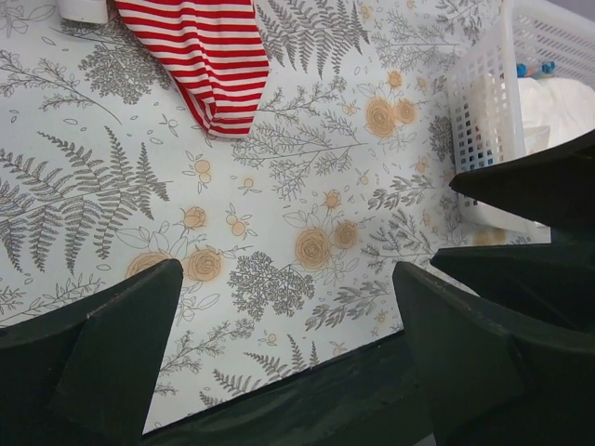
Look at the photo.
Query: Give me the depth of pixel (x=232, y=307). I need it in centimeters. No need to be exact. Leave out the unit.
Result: 31
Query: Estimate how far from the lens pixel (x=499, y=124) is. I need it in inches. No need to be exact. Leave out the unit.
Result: 15
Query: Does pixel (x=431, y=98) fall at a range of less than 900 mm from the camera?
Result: Yes.
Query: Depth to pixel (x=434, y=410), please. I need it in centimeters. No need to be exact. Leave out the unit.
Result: 11
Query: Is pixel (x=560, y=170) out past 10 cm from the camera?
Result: Yes.
